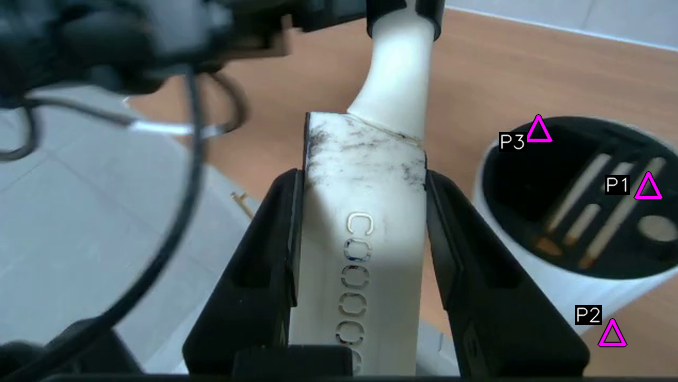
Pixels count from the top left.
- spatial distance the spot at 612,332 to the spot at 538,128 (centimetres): 22
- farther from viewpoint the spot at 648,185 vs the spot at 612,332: spot at 612,332
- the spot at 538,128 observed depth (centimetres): 28
